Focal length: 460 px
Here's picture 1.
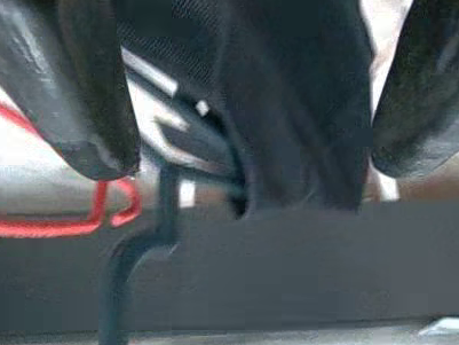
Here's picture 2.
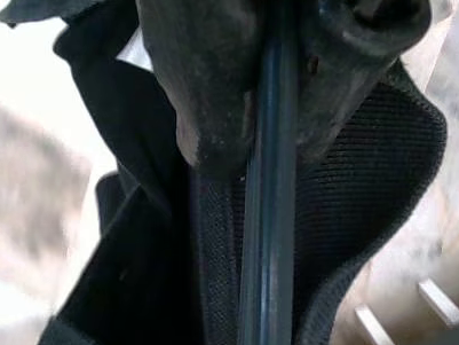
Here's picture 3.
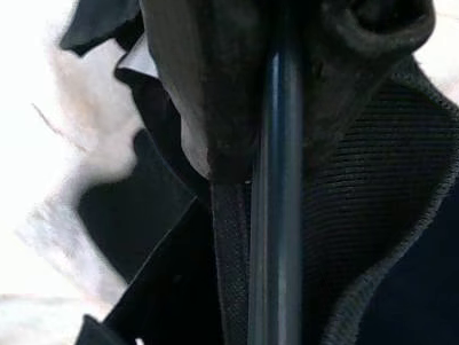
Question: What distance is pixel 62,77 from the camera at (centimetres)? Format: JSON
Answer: {"result_cm": 62.6}

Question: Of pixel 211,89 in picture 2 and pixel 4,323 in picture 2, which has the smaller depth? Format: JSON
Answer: {"result": "pixel 211,89 in picture 2"}

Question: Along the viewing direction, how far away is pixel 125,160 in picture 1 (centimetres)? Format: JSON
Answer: {"result_cm": 9.4}

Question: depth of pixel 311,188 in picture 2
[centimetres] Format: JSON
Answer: {"result_cm": 10.0}

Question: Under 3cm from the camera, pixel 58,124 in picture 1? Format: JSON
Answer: {"result": false}

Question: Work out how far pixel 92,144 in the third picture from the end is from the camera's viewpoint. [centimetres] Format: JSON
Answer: {"result_cm": 8.2}

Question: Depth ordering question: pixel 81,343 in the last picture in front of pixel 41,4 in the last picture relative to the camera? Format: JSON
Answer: {"result": true}

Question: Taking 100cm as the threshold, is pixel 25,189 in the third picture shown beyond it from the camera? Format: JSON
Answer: {"result": false}

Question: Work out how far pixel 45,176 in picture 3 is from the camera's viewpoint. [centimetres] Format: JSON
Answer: {"result_cm": 64.1}

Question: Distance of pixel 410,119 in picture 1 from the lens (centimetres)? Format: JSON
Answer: {"result_cm": 8.2}

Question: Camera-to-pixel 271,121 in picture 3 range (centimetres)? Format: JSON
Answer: {"result_cm": 6.8}

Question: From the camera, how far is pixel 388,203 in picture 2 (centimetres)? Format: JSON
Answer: {"result_cm": 10.4}

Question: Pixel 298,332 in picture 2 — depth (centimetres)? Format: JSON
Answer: {"result_cm": 8.7}

